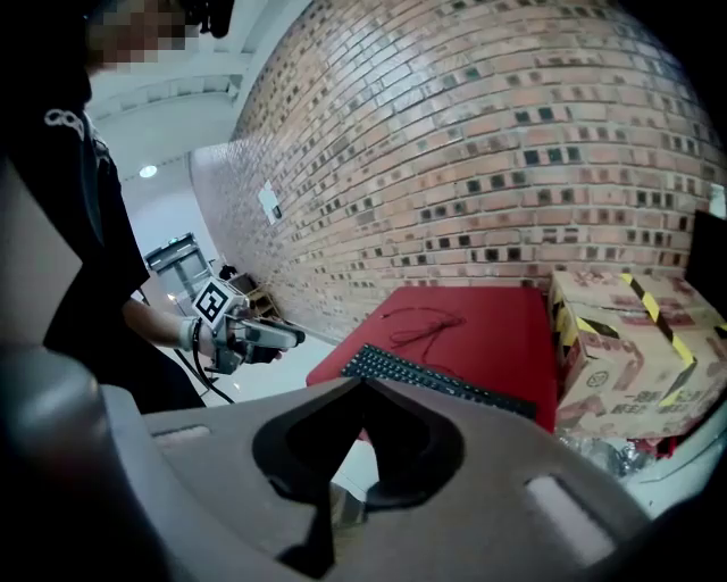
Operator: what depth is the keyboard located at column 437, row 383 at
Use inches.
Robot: I'd say 12.6in.
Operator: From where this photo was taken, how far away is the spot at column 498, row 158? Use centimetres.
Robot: The spot at column 498, row 158 sits about 36.9cm away.
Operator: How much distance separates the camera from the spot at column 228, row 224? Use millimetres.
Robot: I'd say 2354mm.
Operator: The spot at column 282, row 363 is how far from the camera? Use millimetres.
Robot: Its depth is about 1858mm.
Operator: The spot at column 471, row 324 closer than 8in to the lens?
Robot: no
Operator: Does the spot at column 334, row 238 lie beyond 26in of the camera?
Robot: yes
